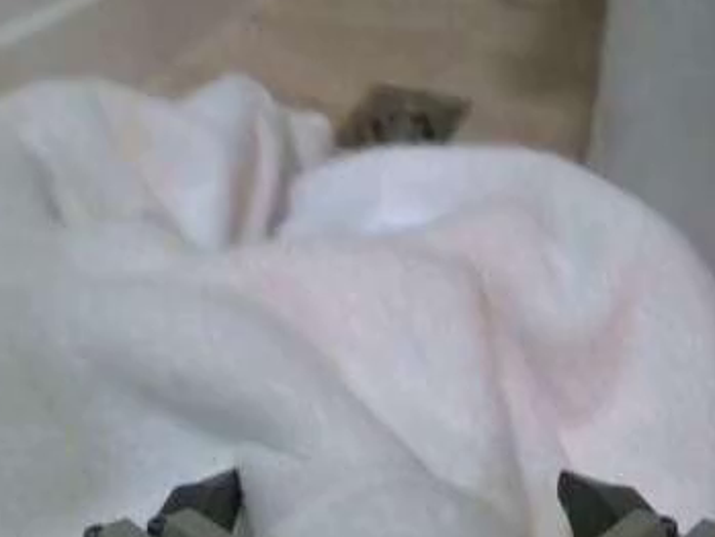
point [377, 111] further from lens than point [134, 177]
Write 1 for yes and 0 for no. 1
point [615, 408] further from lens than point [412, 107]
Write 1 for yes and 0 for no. 0
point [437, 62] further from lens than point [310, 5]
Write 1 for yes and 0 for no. 0
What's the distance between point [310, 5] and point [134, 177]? 51.2 cm
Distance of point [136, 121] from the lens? 37.1 cm
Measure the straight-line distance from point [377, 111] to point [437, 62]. 10.0 cm
